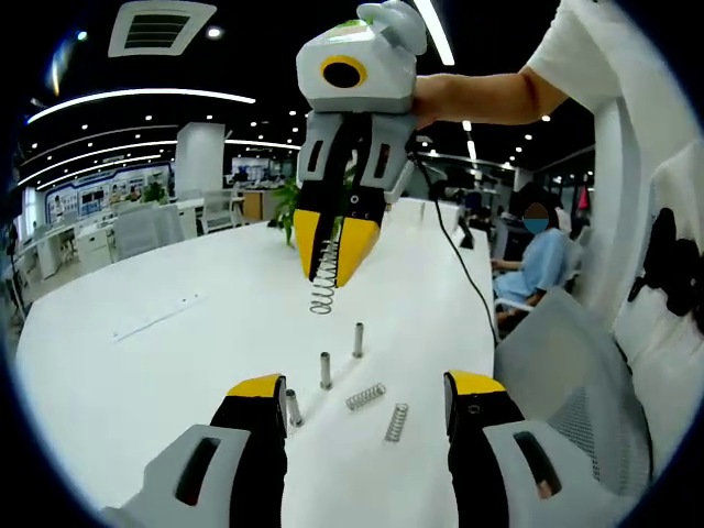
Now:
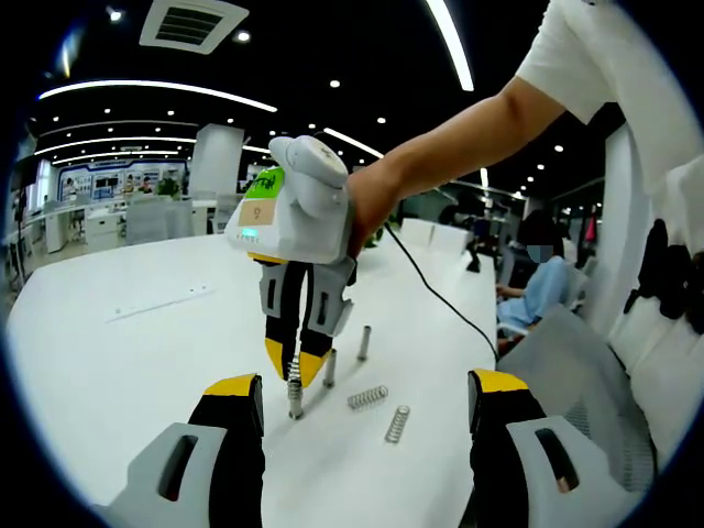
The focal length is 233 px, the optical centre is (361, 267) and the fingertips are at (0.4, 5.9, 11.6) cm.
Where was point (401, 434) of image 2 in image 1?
[401, 433]
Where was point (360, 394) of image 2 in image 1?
[358, 394]
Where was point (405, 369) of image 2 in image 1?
[402, 362]
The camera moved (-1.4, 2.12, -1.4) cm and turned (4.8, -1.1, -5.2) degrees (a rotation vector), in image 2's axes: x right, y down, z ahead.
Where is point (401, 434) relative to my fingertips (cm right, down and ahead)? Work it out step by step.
In image 1: (401, 433)
Lens distortion: too large to triangulate
Depth by eye ~ 21.4 cm
Right of the camera ~ 4.6 cm
Down from the camera ~ 19.3 cm
From the fingertips = (right, down, depth) - fingertips = (4.6, 19.3, 21.4) - (0.4, 5.9, 11.6) = (4.2, 13.4, 9.8) cm
Would the fingertips close on that exact spot? no
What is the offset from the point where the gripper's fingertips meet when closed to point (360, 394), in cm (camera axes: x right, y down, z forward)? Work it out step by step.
In image 1: (358, 394)
Lens distortion: large, but it mostly cancels out here
Corrected for the turn = (358, 394) rotated by (-4.8, 1.1, 5.2) degrees = (349, 420)
Parallax in y = 420 - 394 = 26 px
Pixels from centre = 420 - 267 = 153 px
Depth = (focal length * move down - pixels from centre * move ahead) / parallax = (233 * 2.12 - 153 * (-1.4)) / 26 = (493.96 - (-214.2)) / 26 = 708.16 / 26 = 27.2 cm
Right of the camera ~ -0.1 cm
Down from the camera ~ 16.6 cm
From the fingertips = (right, down, depth) - fingertips = (-0.1, 16.6, 27.2) - (0.4, 5.9, 11.6) = (-0.5, 10.7, 15.6) cm
Would the fingertips close on that exact spot? no
